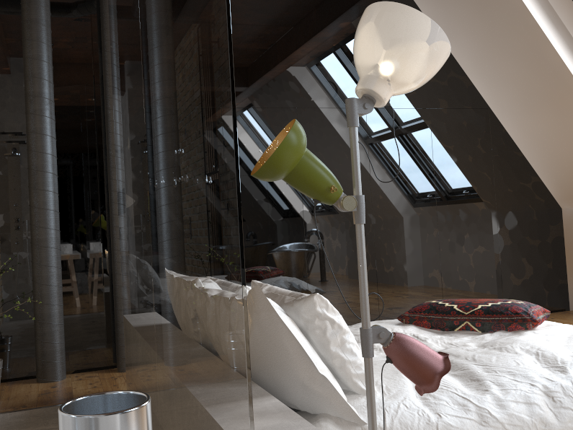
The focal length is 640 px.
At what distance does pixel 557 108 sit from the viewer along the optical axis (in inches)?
217

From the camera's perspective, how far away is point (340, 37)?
564 centimetres

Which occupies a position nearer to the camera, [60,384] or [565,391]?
[565,391]

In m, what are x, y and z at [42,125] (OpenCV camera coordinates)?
(-1.75, -0.64, 4.52)

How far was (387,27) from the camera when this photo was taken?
1.62 metres

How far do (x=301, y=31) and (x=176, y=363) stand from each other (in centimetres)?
391

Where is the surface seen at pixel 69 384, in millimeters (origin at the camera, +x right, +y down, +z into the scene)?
(-1494, 1163, 4416)

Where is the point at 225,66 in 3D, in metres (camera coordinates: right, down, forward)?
(-0.14, -0.34, 1.46)

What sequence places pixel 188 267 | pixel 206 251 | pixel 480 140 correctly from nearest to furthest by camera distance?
pixel 206 251 < pixel 188 267 < pixel 480 140

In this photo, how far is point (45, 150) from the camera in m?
4.53

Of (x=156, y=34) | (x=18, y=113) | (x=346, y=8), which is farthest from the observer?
(x=346, y=8)

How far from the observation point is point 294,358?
80.6 inches

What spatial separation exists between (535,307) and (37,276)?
326cm

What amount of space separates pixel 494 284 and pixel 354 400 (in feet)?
14.1

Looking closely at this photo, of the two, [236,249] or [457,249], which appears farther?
[457,249]

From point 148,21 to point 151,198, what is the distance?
71cm

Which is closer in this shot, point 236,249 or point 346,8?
point 236,249

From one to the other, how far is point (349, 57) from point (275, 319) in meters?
4.10

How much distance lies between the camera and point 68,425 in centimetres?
49

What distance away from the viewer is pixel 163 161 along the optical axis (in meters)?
2.34

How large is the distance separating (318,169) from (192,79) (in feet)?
1.58

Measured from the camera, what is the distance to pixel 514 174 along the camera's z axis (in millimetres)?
6234

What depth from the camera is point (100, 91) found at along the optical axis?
4927 millimetres
